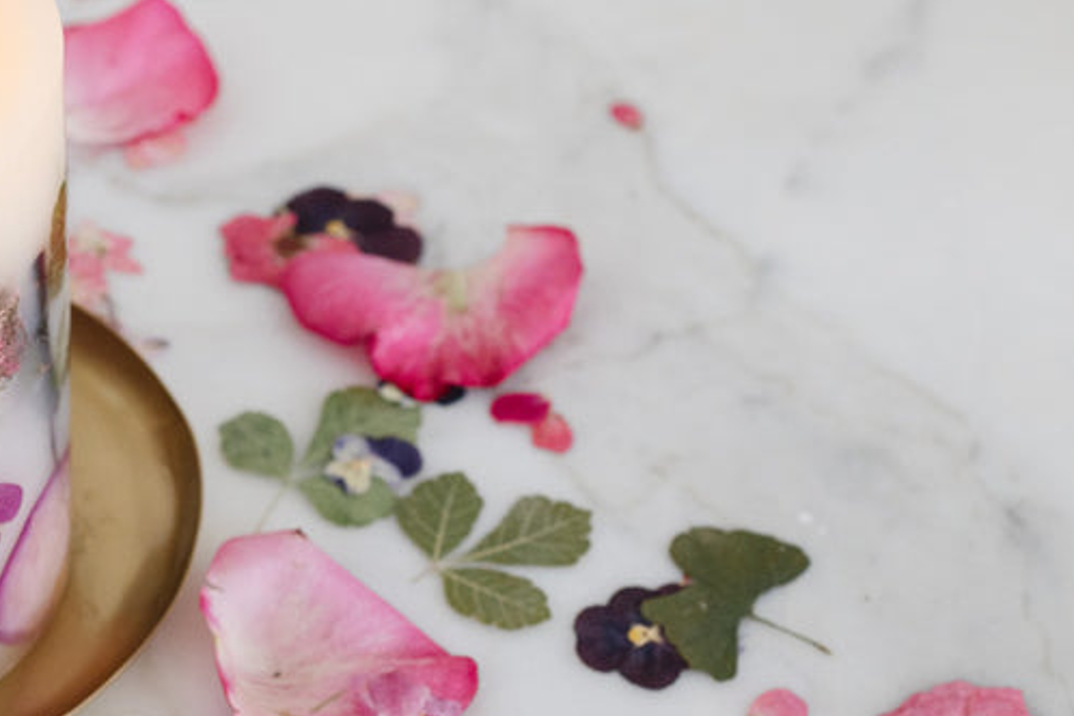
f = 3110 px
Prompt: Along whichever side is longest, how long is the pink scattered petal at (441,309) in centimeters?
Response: 4.9

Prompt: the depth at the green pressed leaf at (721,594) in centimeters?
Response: 50.8

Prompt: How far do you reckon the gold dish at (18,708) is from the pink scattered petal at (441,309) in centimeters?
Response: 11.6

